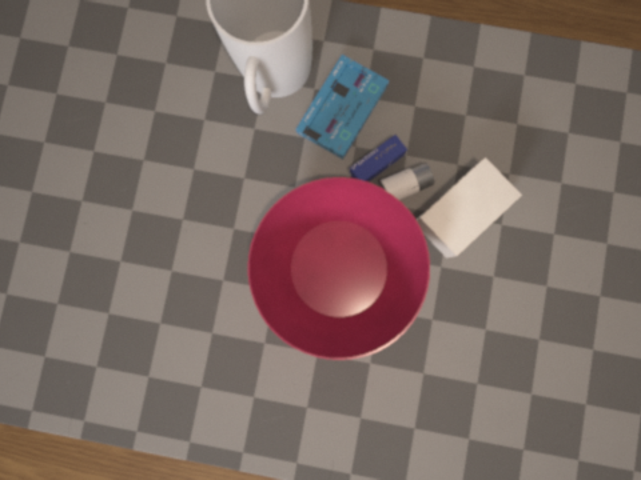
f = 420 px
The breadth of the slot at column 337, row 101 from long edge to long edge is 0.025 meters.
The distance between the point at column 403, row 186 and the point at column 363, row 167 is 0.044 meters.
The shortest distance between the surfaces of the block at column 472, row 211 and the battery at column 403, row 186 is 0.014 meters.
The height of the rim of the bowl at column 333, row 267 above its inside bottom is 0.065 meters.
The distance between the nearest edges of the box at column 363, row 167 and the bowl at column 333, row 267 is 0.025 meters.
